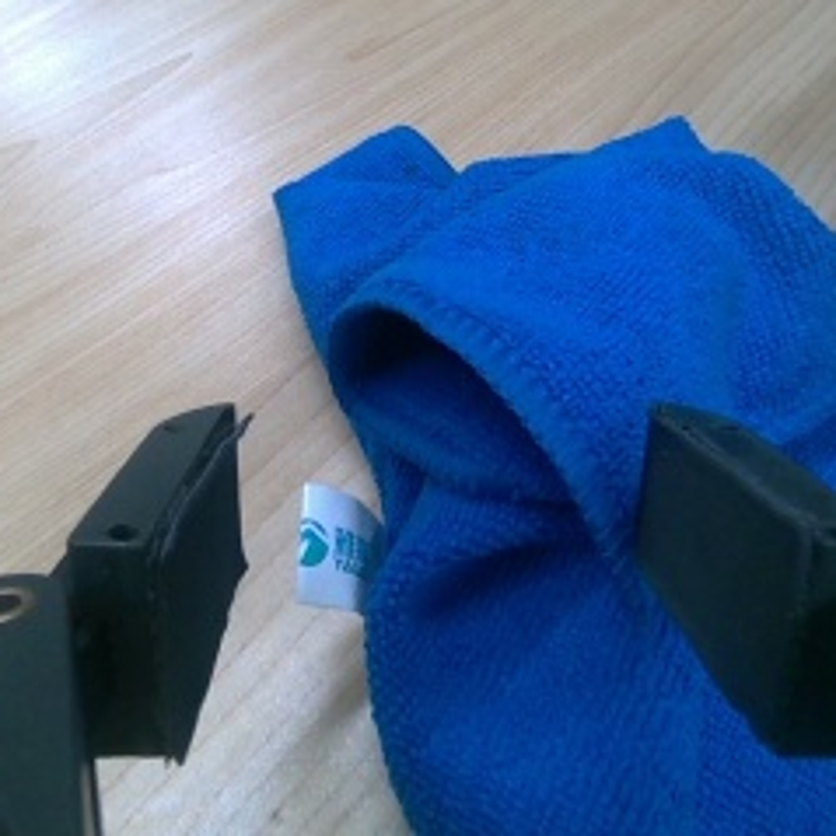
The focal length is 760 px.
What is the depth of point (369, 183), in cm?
21.4
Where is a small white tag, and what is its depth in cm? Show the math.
Pixel: (341, 536)
Edge pixels: (332, 608), (347, 493)
Size in the image = √((347 - 332)² + (608 - 493)²) = 116 px
Real size ≈ 2.0 cm
Distance = focal length · real size / size in the image = 760 · 2.0 / 116 = 13.1 cm
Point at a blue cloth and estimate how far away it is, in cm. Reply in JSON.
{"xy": [536, 292], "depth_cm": 12.3}
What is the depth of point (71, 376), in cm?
19.9
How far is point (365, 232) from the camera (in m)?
0.200
